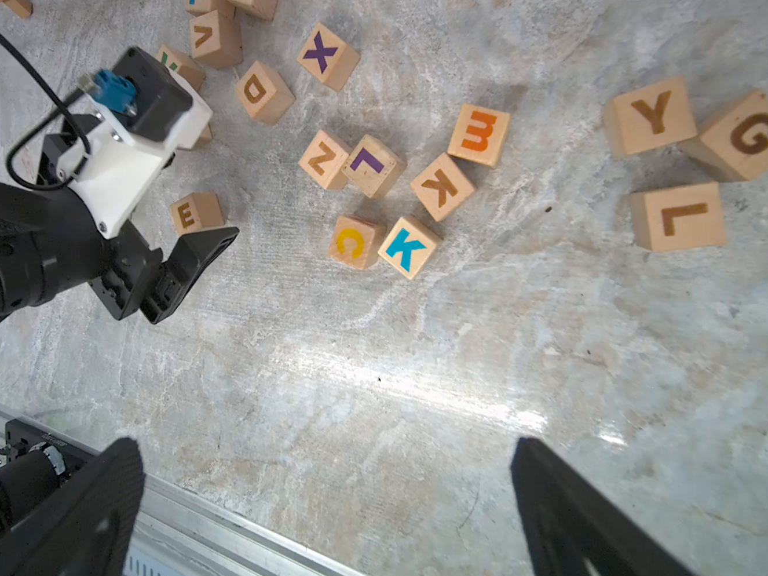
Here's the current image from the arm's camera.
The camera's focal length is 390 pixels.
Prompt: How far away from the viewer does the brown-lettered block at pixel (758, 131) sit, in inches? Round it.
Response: 7 in

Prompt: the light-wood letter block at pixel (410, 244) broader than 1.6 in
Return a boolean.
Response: false

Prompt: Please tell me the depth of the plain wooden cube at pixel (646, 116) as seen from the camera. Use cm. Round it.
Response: 20 cm

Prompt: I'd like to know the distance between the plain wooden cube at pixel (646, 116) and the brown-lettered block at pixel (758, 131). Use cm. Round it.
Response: 4 cm

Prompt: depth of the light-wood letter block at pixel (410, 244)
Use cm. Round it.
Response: 26 cm

